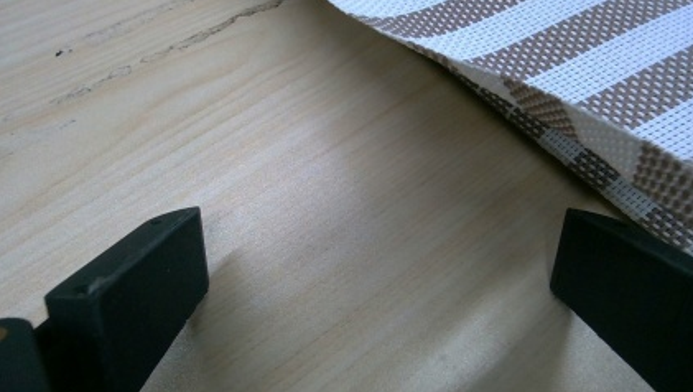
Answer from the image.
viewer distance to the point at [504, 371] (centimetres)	8.7
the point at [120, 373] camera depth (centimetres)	5.6
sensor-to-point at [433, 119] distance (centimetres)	12.1
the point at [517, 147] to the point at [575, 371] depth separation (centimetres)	2.9
